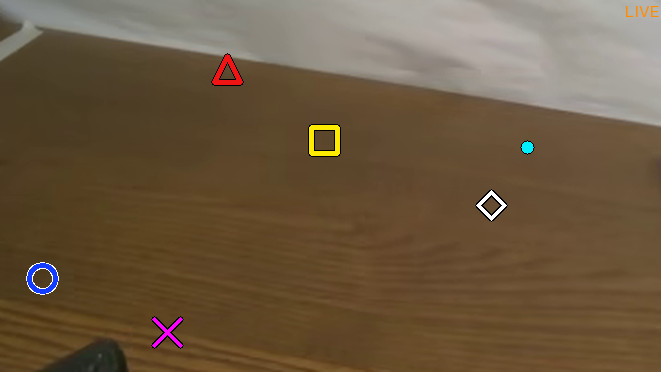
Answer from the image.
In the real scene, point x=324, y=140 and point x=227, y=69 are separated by 184 millimetres, point to point.
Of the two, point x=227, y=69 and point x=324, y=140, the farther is point x=227, y=69.
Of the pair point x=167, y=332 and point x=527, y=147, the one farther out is point x=527, y=147.
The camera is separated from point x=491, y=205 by 449 millimetres.
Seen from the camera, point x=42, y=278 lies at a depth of 375 millimetres.
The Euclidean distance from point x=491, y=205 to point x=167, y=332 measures 248 millimetres.
